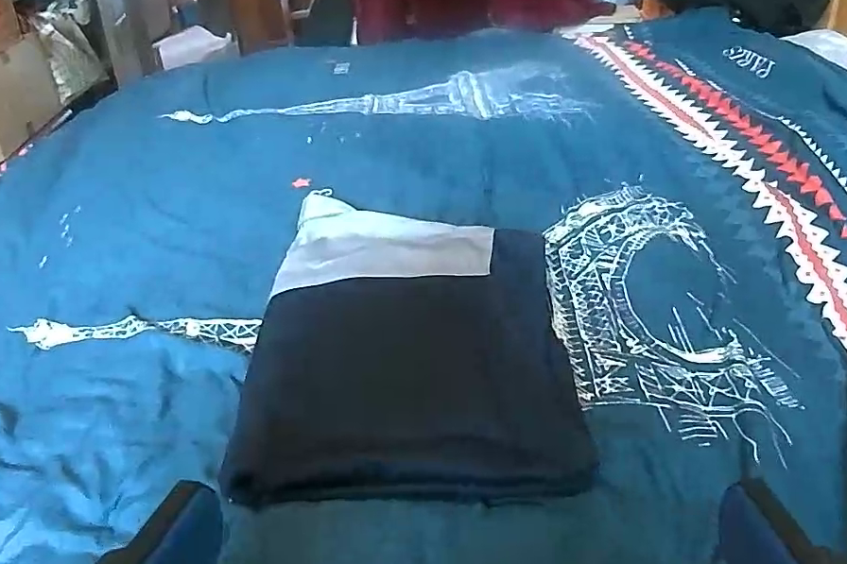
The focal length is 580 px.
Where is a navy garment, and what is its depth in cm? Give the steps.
Position in the image: (428, 387)
Opposite edges: (247, 376), (568, 361)
Size in pixels = √((568 − 247)² + (376 − 361)²) = 321 px
Actual size ≈ 25.6 cm
Depth = focal length × actual size / size in pixels = 580 × 25.6 / 321 = 46.3 cm
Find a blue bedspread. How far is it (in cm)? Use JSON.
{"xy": [796, 289], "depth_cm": 51.1}
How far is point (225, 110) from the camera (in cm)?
97.5
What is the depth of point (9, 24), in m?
1.333
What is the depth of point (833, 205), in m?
0.576
